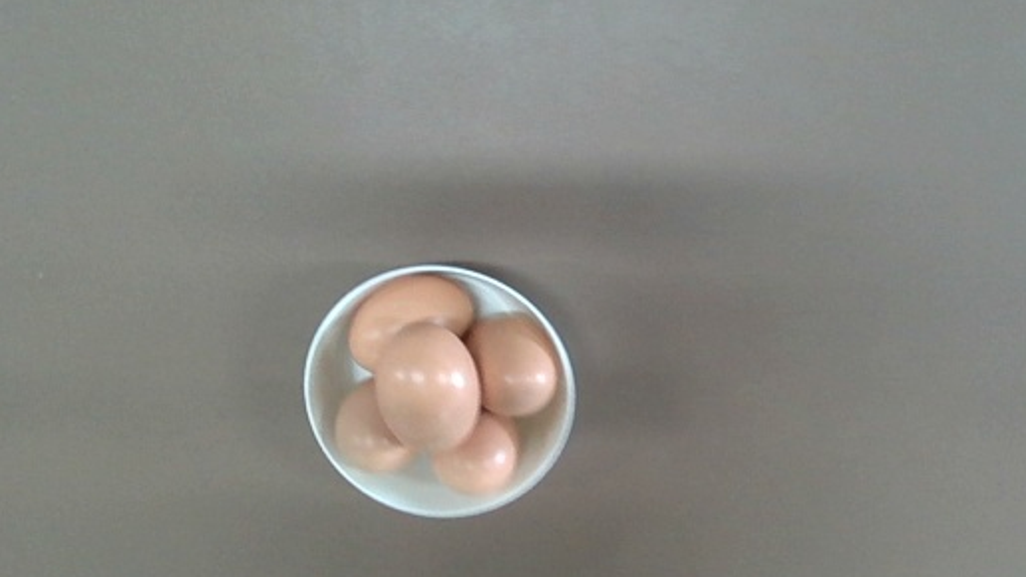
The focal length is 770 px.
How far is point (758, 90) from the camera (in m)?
0.345
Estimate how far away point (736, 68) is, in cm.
34.2
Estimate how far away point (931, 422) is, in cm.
39.5
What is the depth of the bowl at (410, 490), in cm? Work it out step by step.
Physical size ≈ 12.1 cm
Opposite edges: (305, 390), (573, 390)
Size in pixels = 573 − 305 = 268 px
Depth = focal length × physical size ÷ size in pixels = 770 × 12.1 ÷ 268 = 34.8 cm
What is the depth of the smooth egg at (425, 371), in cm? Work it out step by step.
Physical size ≈ 5.4 cm
Opposite edges: (421, 322), (432, 449)
Size in pixels = √((432 − 421)² + (449 − 322)²) = 127 px
Depth = focal length × physical size ÷ size in pixels = 770 × 5.4 ÷ 127 = 32.7 cm
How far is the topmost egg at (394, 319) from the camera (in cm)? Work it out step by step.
Physical size ≈ 5.5 cm
Opposite edges: (349, 337), (466, 292)
Size in pixels = √((466 − 349)² + (337 − 292)²) = 125 px
Depth = focal length × physical size ÷ size in pixels = 770 × 5.5 ÷ 125 = 33.9 cm
